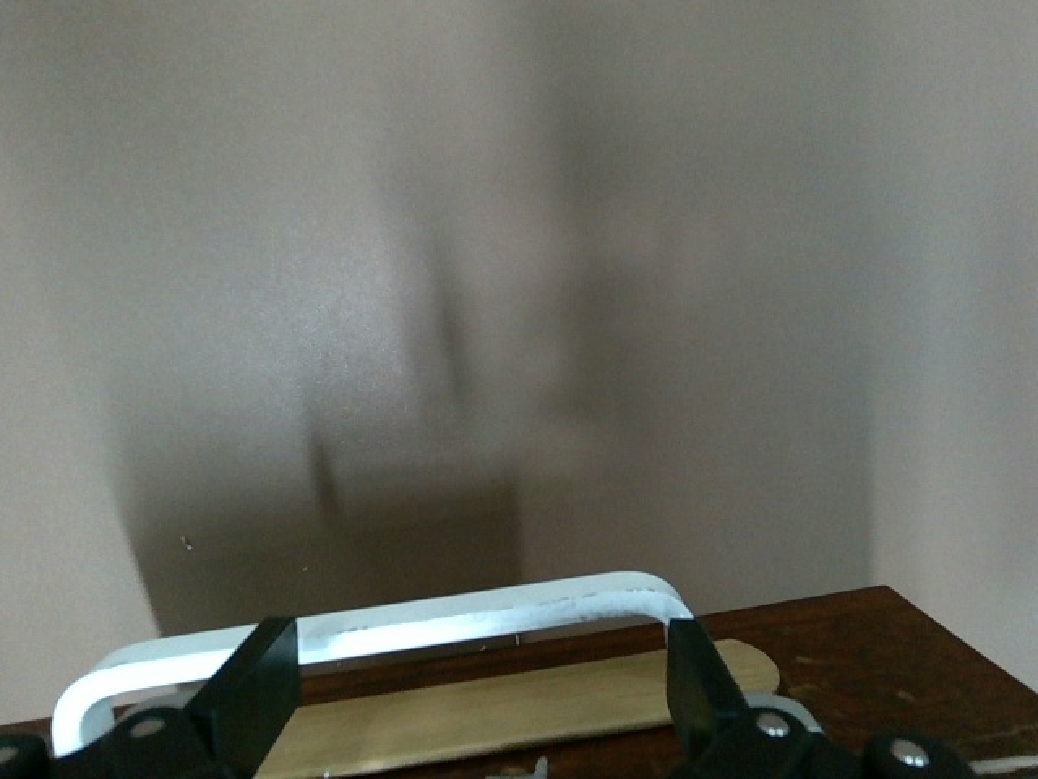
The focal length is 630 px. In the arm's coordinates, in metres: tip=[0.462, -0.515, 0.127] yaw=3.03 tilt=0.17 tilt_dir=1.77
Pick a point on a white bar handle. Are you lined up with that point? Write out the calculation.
White bar handle: pixel (487, 614)
Spot straight below the gripper: (484, 634)
Gap right in the image ≈ 0.001 m
Gap up in the image ≈ 0.005 m
Image right, in the arm's axes = (cos(yaw), sin(yaw)) = (cos(3.03), sin(3.03)) = (-0.994, 0.111)
Image up, in the arm's axes = (-sin(yaw), cos(yaw)) = (-0.111, -0.994)
Move = gap right × image right + gap up × image up = 0.001 × (-0.994, 0.111) + 0.005 × (-0.111, -0.994) = (-0.002, -0.005) m
New position = tip + move = (0.462, -0.515) + (-0.002, -0.005) = (0.460, -0.520) m
Distance to move = √((-0.002)² + (-0.005)²) = 0.005 m
Lined up (within 0.02 m)? 0.005 < 0.02, so yes
